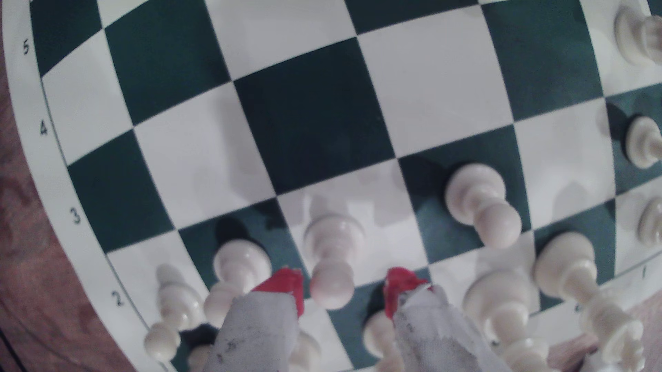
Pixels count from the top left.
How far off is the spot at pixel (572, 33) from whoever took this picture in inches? 4.2
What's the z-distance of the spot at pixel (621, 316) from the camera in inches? 3.5
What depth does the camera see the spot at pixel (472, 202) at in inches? 4.5
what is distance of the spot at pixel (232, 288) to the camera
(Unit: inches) 4.4
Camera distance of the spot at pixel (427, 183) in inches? 4.9
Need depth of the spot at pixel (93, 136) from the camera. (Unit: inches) 4.7
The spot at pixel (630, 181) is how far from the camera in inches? 4.8
